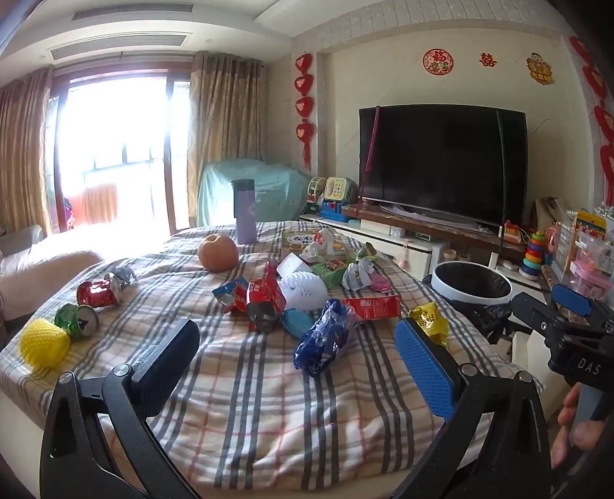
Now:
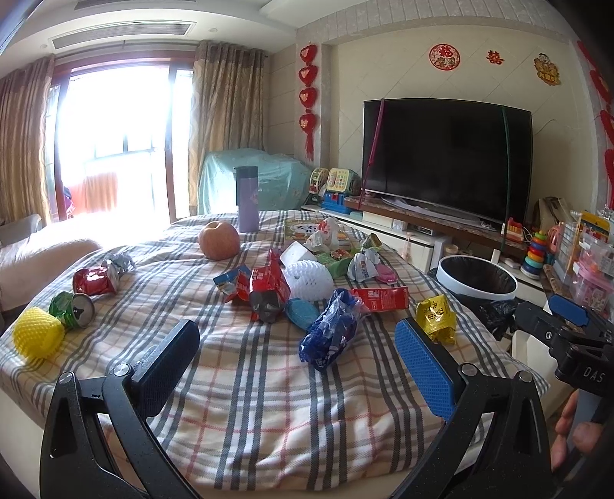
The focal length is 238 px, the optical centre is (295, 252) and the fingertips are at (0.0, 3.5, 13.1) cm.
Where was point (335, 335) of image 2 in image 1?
[327, 343]
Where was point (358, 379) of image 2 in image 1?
[350, 384]
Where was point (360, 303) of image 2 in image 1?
[352, 312]
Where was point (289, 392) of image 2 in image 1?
[285, 397]
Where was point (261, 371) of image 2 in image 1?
[259, 378]
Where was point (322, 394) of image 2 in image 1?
[316, 399]
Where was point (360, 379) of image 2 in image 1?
[352, 385]
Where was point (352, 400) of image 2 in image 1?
[344, 404]
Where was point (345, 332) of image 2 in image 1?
[337, 340]
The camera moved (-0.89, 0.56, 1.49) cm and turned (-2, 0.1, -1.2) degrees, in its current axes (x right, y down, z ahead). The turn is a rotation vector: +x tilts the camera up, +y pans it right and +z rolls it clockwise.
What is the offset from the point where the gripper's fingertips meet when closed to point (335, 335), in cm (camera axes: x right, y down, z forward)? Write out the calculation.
In image 1: (327, 343)
Lens distortion: small
With the camera's turn undone = (327, 343) rotated by (2, -0.1, 1.2) degrees = (324, 334)
Shift in x = 324 − 335 = -11 px
Pixels from centre = 324 − 295 = 29 px
Depth = (focal length × move right − pixels from centre × move ahead) / shift = (238 × (-0.89) − 29 × 1.49) / (-11) = (-211.82 − 43.21) / (-11) = -255.03 / (-11) = 23.2 cm
Right of the camera ≈ 4.1 cm
Down from the camera ≈ 8.5 cm
Offset = (right, down, depth) − fingertips = (4.1, 8.5, 23.2) − (0.0, 3.5, 13.1) = (4.1, 5.0, 10.1) cm
If I closed now, would that point be between the fingertips? no
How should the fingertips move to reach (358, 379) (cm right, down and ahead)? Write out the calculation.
In image 1: (350, 384)
Lens distortion: too large to triangulate
Estimated depth ≈ 21.1 cm
Right of the camera ≈ 6.4 cm
Down from the camera ≈ 12.9 cm
Offset = (right, down, depth) − fingertips = (6.4, 12.9, 21.1) − (0.0, 3.5, 13.1) = (6.4, 9.4, 8.0) cm
If I closed now, would that point be between the fingertips? no
